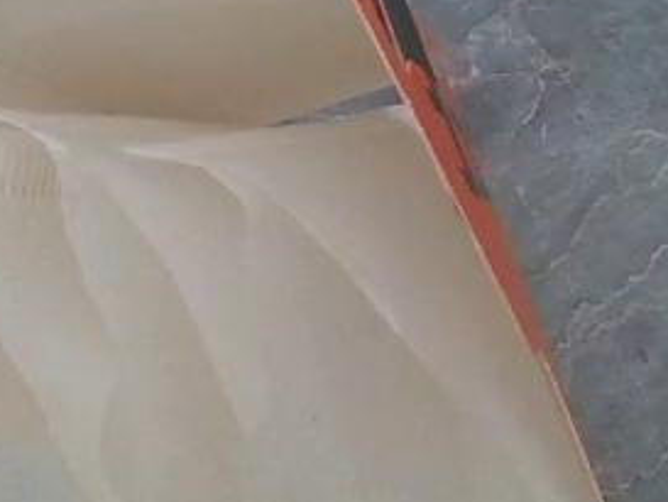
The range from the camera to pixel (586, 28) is 21.2 cm.
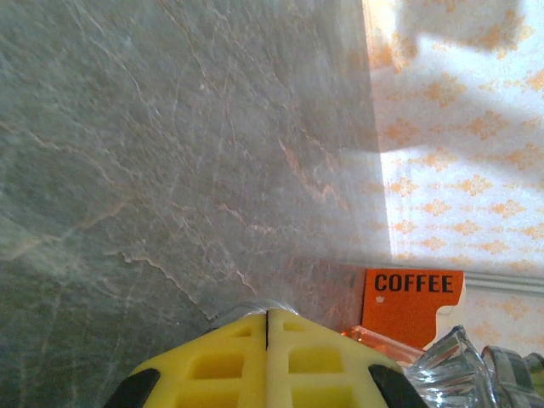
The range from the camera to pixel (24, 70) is 6.8 cm.
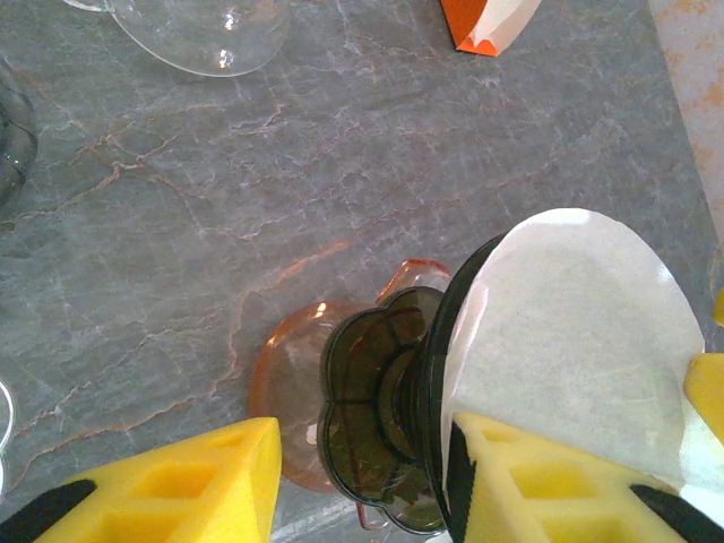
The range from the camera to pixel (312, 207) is 28.3 cm.
